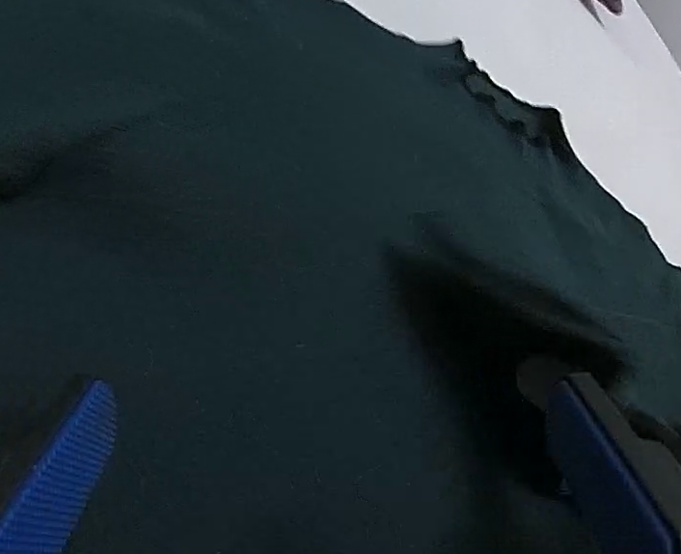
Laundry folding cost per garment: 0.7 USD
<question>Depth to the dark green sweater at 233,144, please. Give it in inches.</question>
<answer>8.1 inches.</answer>
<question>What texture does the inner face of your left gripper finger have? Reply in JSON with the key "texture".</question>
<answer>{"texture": "ridged"}</answer>
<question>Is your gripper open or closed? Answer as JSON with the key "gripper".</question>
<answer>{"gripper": "open"}</answer>
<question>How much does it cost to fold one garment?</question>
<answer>0.7 USD</answer>
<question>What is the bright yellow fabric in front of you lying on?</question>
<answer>The fabric is dark green, on a white surface.</answer>
